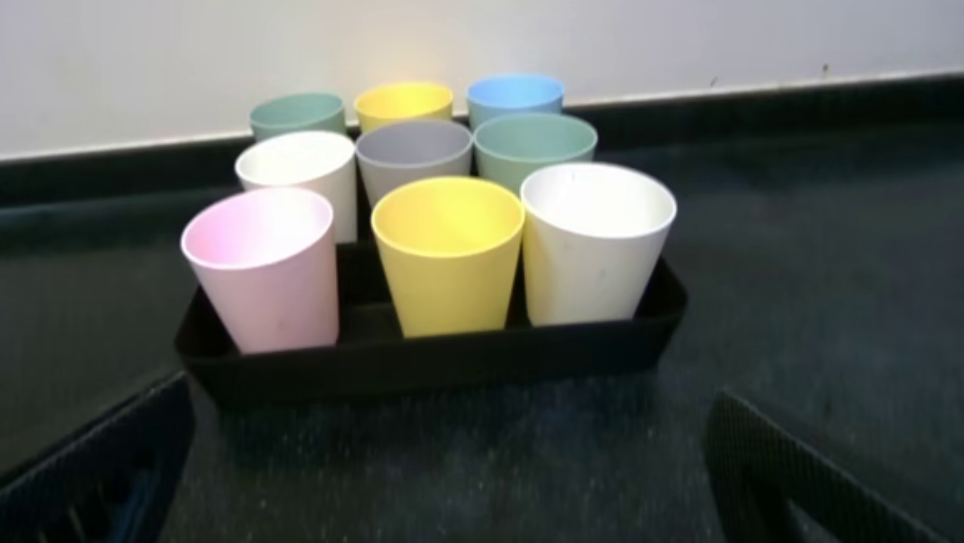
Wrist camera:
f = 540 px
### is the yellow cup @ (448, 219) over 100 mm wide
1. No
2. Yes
1

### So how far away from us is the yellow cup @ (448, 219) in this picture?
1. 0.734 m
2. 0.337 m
2

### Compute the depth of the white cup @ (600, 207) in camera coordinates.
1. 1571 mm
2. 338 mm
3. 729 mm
2

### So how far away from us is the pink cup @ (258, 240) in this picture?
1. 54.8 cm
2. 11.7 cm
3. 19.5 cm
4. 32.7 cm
4

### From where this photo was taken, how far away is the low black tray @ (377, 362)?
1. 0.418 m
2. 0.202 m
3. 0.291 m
3

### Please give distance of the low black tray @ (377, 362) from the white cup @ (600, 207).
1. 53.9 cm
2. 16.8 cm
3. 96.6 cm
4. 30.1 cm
2

